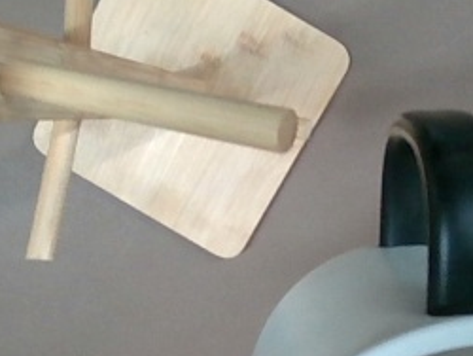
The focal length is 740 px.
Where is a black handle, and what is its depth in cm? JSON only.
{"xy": [447, 201], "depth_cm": 12.7}
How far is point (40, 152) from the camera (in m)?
0.503
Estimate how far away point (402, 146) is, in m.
0.159
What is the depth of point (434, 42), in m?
0.475
